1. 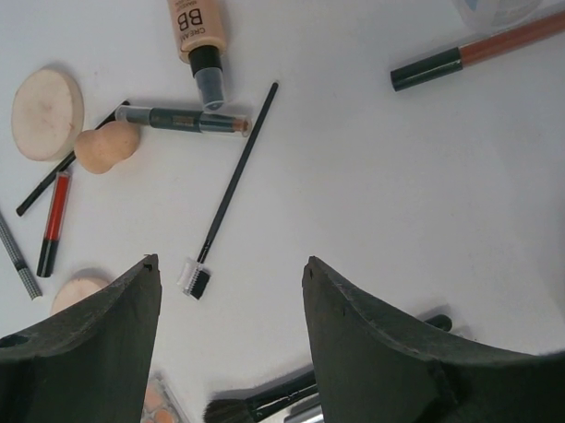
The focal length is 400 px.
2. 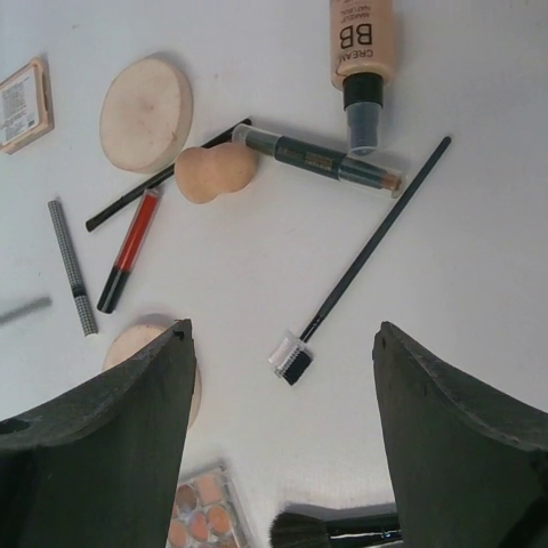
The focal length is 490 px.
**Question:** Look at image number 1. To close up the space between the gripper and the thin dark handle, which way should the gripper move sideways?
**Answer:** Left

